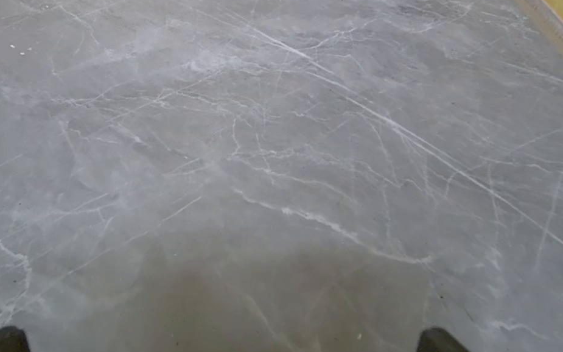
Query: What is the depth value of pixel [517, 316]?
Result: 182 millimeters.
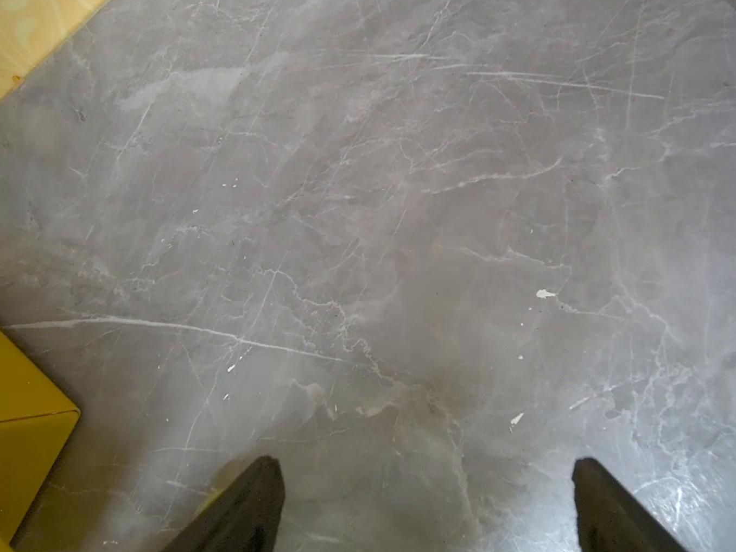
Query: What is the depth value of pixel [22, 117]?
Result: 378 millimeters.
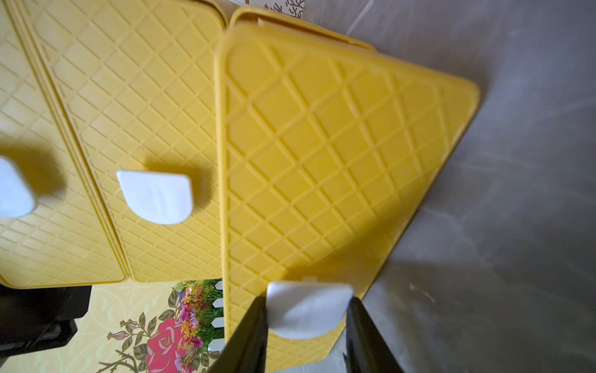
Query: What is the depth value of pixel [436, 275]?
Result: 74 millimeters.
